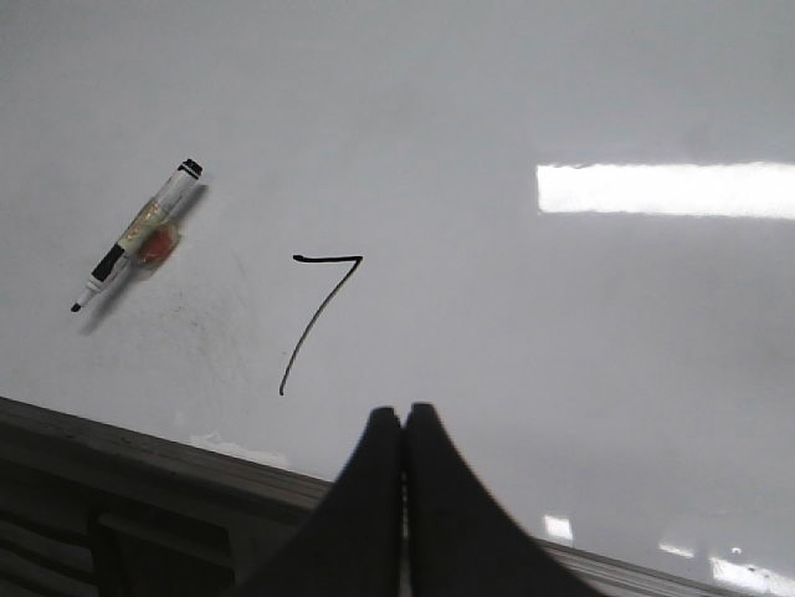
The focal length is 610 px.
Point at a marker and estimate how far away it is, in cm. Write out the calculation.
Pixel: (183, 179)
Edges: (72, 311), (195, 165)
Apparent size = √((195 − 72)² + (311 − 165)²) = 191 px
Real size ≈ 13.7 cm
Depth = focal length × real size ÷ apparent size = 610 × 13.7 ÷ 191 = 43.8 cm
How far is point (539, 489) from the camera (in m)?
0.317
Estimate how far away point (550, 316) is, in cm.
34.5
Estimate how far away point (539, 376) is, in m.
0.336
